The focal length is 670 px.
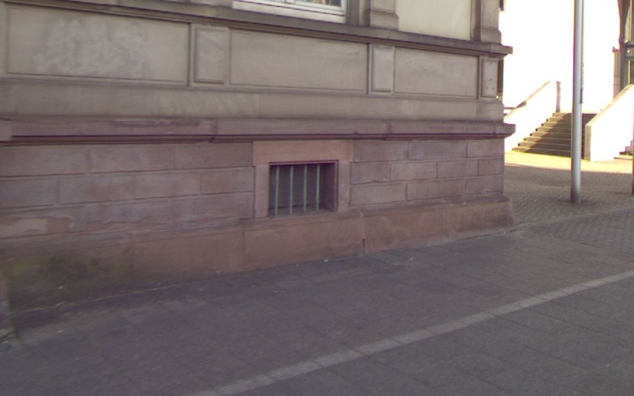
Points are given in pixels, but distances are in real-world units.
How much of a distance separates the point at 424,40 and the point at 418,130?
2.93ft

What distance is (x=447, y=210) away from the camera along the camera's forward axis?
22.7 feet

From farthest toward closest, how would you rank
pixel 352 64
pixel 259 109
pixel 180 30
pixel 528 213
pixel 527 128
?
pixel 527 128 → pixel 528 213 → pixel 352 64 → pixel 259 109 → pixel 180 30

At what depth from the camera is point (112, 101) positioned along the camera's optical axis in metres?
4.84

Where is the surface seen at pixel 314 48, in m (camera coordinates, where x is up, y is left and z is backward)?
(1.28, 0.02, -5.88)

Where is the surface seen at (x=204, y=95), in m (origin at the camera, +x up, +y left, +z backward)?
(0.77, 0.87, -5.26)

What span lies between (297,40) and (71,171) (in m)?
2.15

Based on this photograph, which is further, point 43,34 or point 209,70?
point 209,70

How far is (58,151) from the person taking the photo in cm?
466

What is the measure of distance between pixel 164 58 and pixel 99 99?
0.59 m

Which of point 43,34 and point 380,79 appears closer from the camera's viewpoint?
point 43,34

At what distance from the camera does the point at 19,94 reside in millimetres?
4491

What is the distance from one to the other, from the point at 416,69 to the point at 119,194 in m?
3.19

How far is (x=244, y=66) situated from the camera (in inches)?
216

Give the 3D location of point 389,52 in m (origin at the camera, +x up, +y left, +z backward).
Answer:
(1.36, -0.71, -6.37)

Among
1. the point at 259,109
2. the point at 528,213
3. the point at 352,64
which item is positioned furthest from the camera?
the point at 528,213

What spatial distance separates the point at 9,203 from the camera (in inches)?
178

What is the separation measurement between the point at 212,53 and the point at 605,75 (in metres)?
21.1

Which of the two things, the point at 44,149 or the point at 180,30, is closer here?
the point at 44,149

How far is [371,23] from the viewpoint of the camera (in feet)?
20.1

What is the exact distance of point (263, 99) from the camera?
558 centimetres

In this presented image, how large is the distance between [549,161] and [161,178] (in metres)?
12.7

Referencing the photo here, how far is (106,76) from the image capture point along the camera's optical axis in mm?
4854
